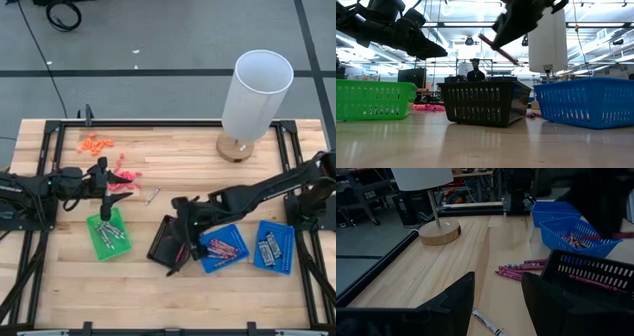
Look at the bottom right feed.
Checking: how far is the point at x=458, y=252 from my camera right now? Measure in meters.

Estimated at 0.435 m.

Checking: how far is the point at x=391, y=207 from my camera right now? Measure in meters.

Estimated at 3.977 m.

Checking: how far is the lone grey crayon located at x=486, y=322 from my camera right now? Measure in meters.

Estimated at 0.249 m.

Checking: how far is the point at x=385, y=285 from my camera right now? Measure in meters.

Estimated at 0.347 m.

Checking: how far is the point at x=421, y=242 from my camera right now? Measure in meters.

Estimated at 0.502 m.

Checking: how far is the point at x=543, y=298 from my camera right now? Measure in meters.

Estimated at 0.076 m.

